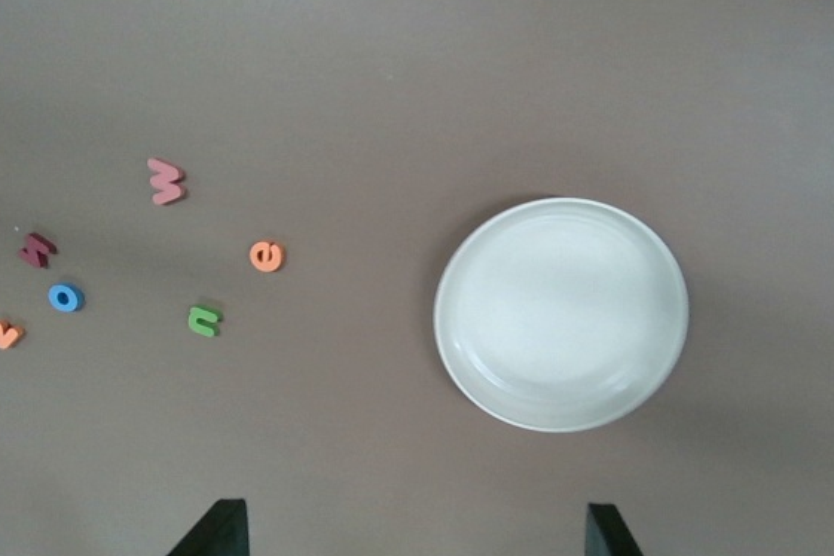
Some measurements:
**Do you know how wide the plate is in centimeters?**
Something like 19.9 centimetres.

